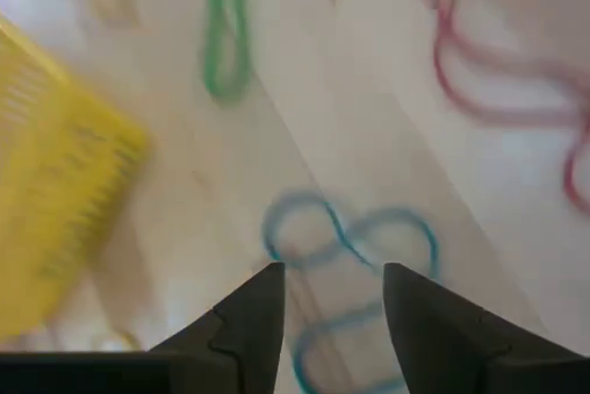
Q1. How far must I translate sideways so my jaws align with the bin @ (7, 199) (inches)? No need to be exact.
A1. left by 5in

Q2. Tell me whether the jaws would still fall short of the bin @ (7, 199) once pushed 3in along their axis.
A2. no

